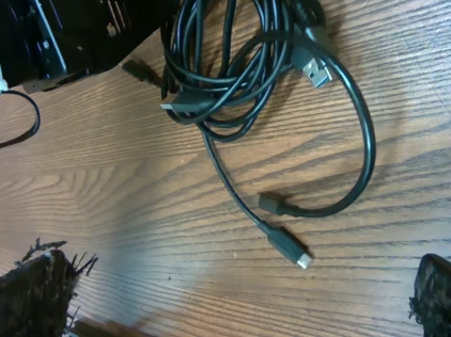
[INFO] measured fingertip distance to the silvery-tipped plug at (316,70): 4.9 inches.
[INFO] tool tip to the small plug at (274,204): 5.3 inches.
